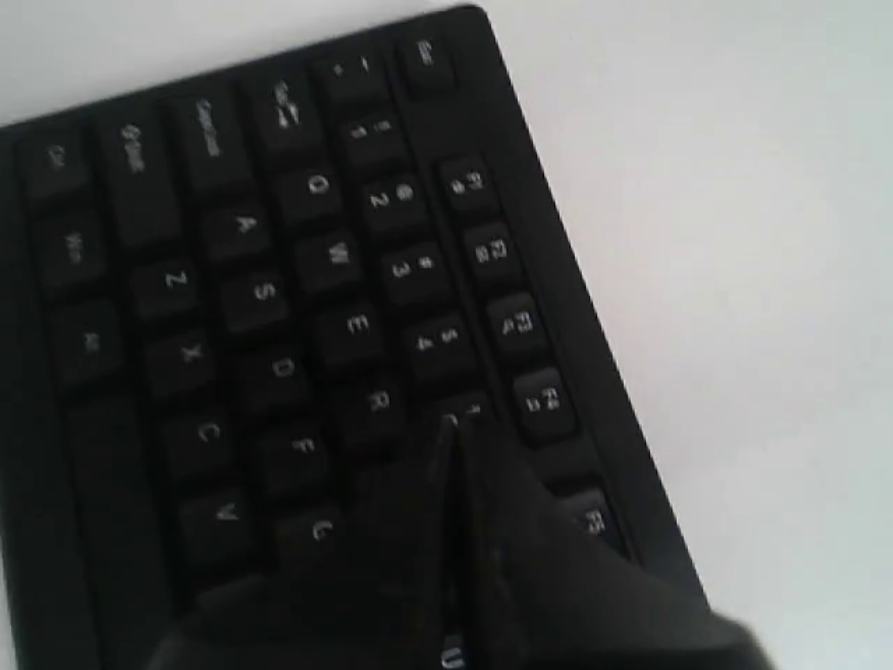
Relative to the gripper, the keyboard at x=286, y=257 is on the left.
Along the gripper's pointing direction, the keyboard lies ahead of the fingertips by 2.4 in.
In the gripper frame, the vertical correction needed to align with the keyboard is 1.0 in up.
